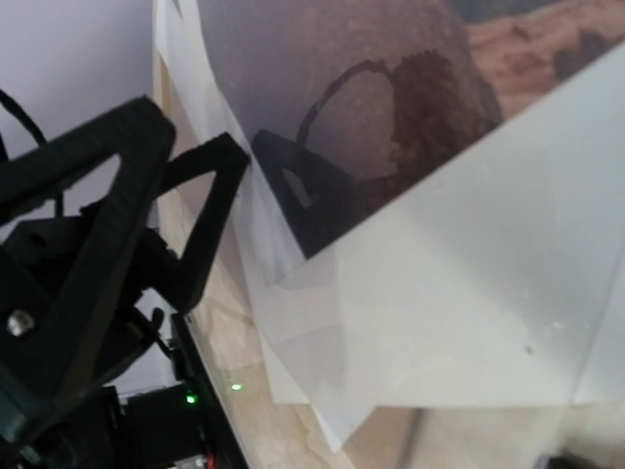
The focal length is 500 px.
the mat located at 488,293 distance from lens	3.8 inches
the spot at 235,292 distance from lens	10.9 inches
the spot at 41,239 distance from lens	7.0 inches
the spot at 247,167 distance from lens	8.3 inches
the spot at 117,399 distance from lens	14.8 inches
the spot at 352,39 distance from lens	4.9 inches
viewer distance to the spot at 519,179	3.3 inches
